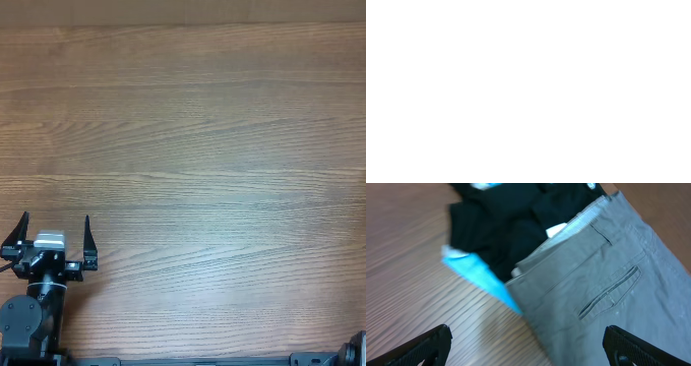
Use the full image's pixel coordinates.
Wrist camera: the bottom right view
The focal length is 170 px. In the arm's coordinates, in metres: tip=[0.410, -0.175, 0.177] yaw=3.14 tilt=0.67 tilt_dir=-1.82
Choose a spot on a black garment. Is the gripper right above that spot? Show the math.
Black garment: pixel (493, 229)
Going straight down, the gripper lands at: (506, 318)
Gap right in the picture ≈ -0.026 m
Gap up in the picture ≈ 0.133 m
Picture right, in the arm's axes = (cos(yaw), sin(yaw)) = (cos(3.14), sin(3.14)) = (-1.000, 0.002)
Picture up, in the arm's axes = (-sin(yaw), cos(yaw)) = (-0.002, -1.000)
Move = gap right * picture right + gap up * picture up = -0.026 * (-1.000, 0.002) + 0.133 * (-0.002, -1.000) = (0.026, -0.133) m
Goal = tip + move = (0.410, -0.175) + (0.026, -0.133) = (0.436, -0.308) m
Distance to move = sqrt(0.026^2 + (-0.133)^2) = 0.136 m
Lined up (within 0.02 m)? 0.136 >= 0.02, so no
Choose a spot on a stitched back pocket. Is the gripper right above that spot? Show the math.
Stitched back pocket: pixel (609, 297)
Going straight down, the gripper lands at: (506, 318)
Gap right in the picture ≈ 0.153 m
Gap up in the picture ≈ 0.032 m
Picture right, in the arm's axes = (cos(yaw), sin(yaw)) = (cos(3.14), sin(3.14)) = (-1.000, 0.002)
Picture up, in the arm's axes = (-sin(yaw), cos(yaw)) = (-0.002, -1.000)
Move = gap right * picture right + gap up * picture up = 0.153 * (-1.000, 0.002) + 0.032 * (-0.002, -1.000) = (-0.153, -0.032) m
Goal = tip + move = (0.410, -0.175) + (-0.153, -0.032) = (0.257, -0.207) m
Distance to move = sqrt((-0.153)^2 + (-0.032)^2) = 0.156 m
Lined up (within 0.02 m)? 0.156 >= 0.02, so no
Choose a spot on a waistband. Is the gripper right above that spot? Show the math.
Waistband: pixel (579, 220)
Going straight down, the gripper lands at: (506, 318)
Gap right in the picture ≈ 0.106 m
Gap up in the picture ≈ 0.151 m
Picture right, in the arm's axes = (cos(yaw), sin(yaw)) = (cos(3.14), sin(3.14)) = (-1.000, 0.002)
Picture up, in the arm's axes = (-sin(yaw), cos(yaw)) = (-0.002, -1.000)
Move = gap right * picture right + gap up * picture up = 0.106 * (-1.000, 0.002) + 0.151 * (-0.002, -1.000) = (-0.106, -0.151) m
Goal = tip + move = (0.410, -0.175) + (-0.106, -0.151) = (0.304, -0.326) m
Distance to move = sqrt((-0.106)^2 + (-0.151)^2) = 0.184 m
Lined up (within 0.02 m)? 0.184 >= 0.02, so no
